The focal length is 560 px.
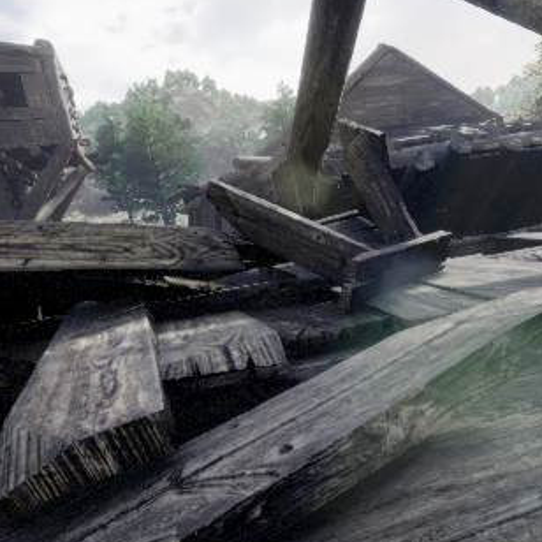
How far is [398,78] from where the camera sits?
1893 cm

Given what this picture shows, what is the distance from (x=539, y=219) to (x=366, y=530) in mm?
9143

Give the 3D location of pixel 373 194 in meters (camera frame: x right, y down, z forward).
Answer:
(0.64, -0.47, 3.36)

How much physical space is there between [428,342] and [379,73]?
62.3ft

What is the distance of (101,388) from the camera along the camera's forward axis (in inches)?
63.4

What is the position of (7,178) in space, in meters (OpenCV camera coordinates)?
(-7.94, -2.94, 18.57)

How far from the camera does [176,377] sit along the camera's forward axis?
163 cm

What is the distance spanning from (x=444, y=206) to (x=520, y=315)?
6.96 metres

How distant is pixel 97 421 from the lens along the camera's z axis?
1345 mm

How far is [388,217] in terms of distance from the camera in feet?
10.9

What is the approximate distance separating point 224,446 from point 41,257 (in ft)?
4.62

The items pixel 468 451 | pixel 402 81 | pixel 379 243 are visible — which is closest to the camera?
pixel 468 451

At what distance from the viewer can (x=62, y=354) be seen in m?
2.13

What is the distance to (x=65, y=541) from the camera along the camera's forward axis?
1201mm

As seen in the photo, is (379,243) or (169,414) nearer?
(169,414)

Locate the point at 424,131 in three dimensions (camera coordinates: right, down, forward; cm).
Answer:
(505, -458, 1753)

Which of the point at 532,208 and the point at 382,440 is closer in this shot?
the point at 382,440

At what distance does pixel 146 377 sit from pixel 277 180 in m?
3.88

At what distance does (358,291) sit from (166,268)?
89cm

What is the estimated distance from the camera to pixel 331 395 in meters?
1.39

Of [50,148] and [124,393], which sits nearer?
[124,393]

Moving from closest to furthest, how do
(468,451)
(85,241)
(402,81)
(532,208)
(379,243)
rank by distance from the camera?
(468,451) < (85,241) < (379,243) < (532,208) < (402,81)

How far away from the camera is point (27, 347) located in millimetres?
2717
